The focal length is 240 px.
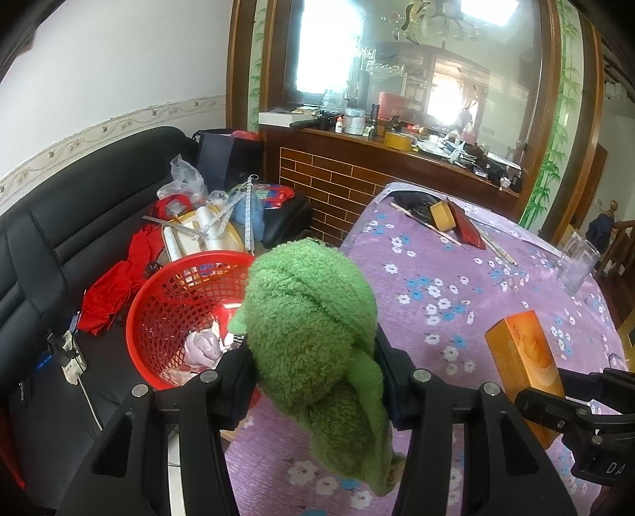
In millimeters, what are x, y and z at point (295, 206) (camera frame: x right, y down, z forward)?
(-91, -253, 1026)

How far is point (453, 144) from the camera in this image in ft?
2.570

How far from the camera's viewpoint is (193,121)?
1141mm

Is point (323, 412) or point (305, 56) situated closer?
point (323, 412)

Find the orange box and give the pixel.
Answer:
[524,357]

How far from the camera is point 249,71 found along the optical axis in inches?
40.17

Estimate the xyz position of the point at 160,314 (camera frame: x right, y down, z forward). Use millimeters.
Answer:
(-208, 66, 275)

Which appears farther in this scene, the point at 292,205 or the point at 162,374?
the point at 292,205

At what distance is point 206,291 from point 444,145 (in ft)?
3.222

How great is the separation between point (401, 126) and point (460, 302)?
0.841 m

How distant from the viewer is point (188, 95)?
3.371ft

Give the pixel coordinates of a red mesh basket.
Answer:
(167, 302)

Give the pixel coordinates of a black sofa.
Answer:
(79, 222)

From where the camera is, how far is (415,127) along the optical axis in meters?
0.857

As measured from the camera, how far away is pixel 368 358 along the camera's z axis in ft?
0.279

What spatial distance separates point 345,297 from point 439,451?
0.202 ft

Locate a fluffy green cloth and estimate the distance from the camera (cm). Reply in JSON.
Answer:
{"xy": [310, 318], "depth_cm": 8.5}

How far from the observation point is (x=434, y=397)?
64mm

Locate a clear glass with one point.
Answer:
[578, 258]

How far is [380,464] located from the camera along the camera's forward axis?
0.077 metres

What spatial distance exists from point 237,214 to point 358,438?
95.7 centimetres

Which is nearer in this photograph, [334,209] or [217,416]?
[217,416]
